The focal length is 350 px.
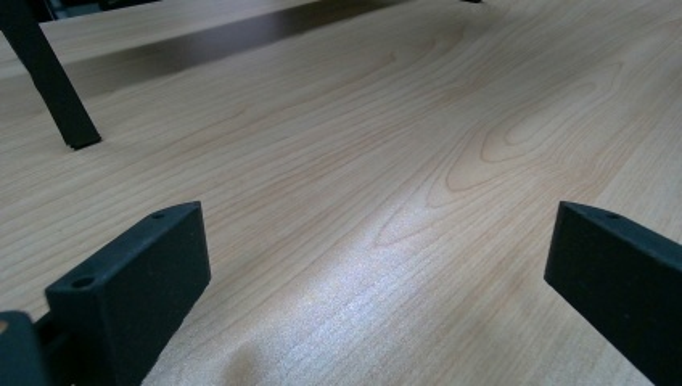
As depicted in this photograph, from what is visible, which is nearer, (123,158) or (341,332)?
(341,332)

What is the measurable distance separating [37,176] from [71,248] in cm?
6.9

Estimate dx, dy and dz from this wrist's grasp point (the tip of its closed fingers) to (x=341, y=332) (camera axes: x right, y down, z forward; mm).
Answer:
(-9, 39, 4)

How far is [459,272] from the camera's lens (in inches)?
5.27

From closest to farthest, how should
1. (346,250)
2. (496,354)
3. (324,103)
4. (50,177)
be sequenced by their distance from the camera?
(496,354) → (346,250) → (50,177) → (324,103)

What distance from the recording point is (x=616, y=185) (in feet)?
0.555

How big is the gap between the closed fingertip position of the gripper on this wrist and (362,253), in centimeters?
3.3

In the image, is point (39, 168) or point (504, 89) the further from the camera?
point (504, 89)

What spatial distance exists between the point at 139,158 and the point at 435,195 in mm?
161

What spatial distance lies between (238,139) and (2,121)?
6.57 inches

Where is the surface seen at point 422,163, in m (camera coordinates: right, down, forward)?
(0.043, -0.016, 0.187)

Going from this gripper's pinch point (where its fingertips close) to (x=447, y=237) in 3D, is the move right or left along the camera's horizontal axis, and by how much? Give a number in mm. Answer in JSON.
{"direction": "right", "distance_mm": 35}

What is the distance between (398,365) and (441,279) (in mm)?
37

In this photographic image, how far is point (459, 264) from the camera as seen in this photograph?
0.448 ft

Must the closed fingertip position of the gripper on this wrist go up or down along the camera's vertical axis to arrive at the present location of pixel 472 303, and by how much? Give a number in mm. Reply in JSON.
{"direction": "down", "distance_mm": 32}

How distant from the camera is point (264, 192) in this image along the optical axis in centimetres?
17.2

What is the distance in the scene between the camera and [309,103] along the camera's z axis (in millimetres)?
241

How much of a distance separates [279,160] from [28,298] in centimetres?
11.8

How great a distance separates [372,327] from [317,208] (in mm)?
62

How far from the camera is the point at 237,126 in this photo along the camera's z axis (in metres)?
0.219

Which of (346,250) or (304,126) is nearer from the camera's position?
(346,250)

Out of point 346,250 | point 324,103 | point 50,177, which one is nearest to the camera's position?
point 346,250

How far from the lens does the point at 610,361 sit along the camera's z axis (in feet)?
0.353

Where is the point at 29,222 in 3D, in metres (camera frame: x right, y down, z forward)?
(-0.142, 0.013, 0.158)

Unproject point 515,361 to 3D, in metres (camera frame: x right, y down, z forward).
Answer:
(0.055, 0.053, 0.109)

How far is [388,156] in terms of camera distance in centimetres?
19.2

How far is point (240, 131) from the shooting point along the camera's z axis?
214 millimetres
